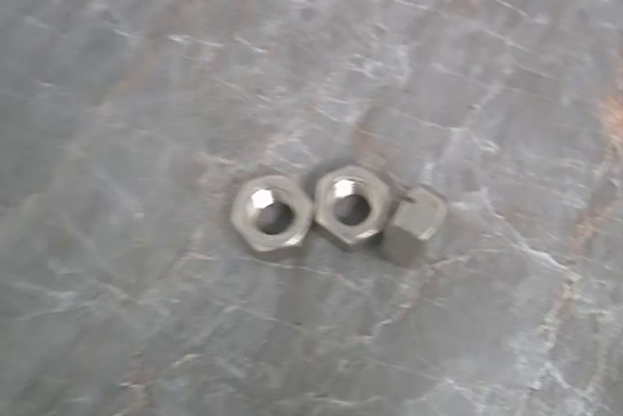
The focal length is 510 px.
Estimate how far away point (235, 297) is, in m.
0.162
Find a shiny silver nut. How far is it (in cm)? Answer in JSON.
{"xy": [268, 211], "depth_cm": 16.8}
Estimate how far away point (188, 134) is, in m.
0.173
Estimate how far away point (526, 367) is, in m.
0.166
